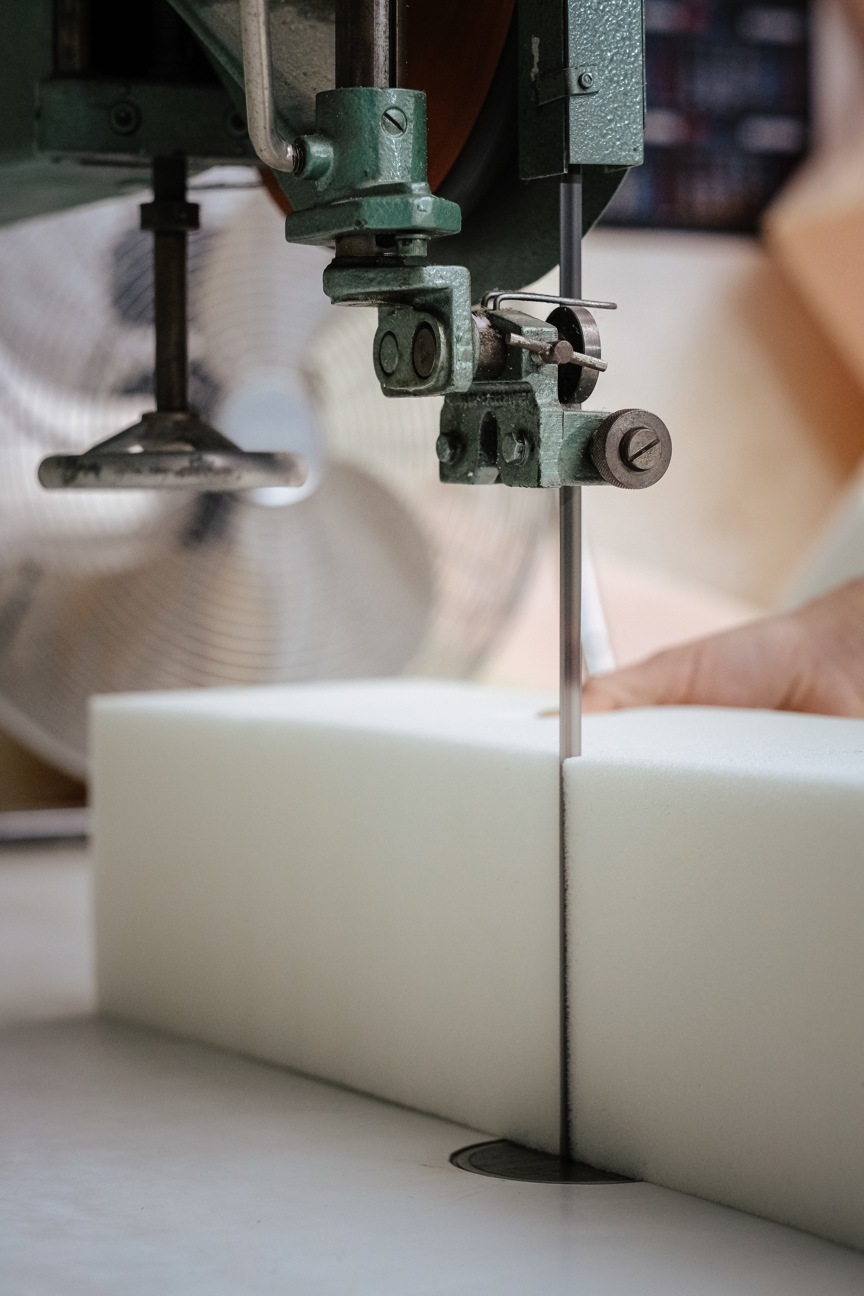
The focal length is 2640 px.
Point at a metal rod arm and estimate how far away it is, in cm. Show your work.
Pixel: (542, 297)
Edges: (482, 298), (617, 305)
Span in pixels = √((617 − 482)² + (305 − 298)²) = 135 px
Physical span ≈ 4.8 cm
Distance = focal length × physical span ÷ span in pixels = 2640 × 4.8 ÷ 135 = 93.9 cm
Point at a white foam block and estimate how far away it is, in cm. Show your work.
Pixel: (341, 887)
Edges: (92, 754), (555, 999)
Span in pixels = √((555 − 92)² + (999 − 754)²) = 524 px
Physical span ≈ 21.8 cm
Distance = focal length × physical span ÷ span in pixels = 2640 × 21.8 ÷ 524 = 109.8 cm
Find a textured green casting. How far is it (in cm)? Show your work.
Pixel: (518, 419)
Edges: (514, 485), (525, 315)
Span in pixels = √((525 − 514)² + (485 − 315)²) = 170 px
Physical span ≈ 6.0 cm
Distance = focal length × physical span ÷ span in pixels = 2640 × 6.0 ÷ 170 = 93.2 cm
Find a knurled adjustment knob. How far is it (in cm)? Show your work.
Pixel: (631, 449)
Edges: (596, 468), (667, 428)
Span in pixels = √((667 − 596)² + (468 − 428)²) = 81 px
Physical span ≈ 2.9 cm
Distance = focal length × physical span ÷ span in pixels = 2640 × 2.9 ÷ 81 = 94.5 cm
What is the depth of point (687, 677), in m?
1.169
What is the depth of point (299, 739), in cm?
112.2
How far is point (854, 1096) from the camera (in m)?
0.877
